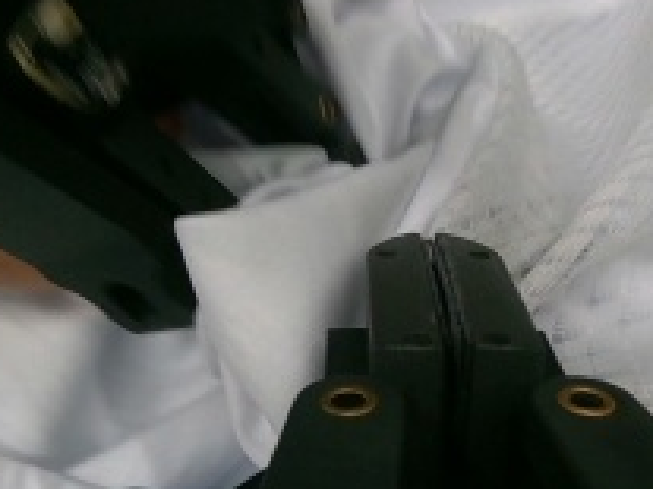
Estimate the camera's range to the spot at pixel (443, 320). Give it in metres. Depth: 0.085 m.
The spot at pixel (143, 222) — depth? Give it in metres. 0.117 m from the camera.
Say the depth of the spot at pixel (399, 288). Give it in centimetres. 9.1 cm.
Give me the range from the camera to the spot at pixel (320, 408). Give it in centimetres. Roughly 6.9 cm.
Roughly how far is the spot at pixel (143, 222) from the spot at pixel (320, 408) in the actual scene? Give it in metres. It comes to 0.060 m.
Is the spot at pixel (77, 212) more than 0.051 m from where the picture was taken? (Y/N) Y.
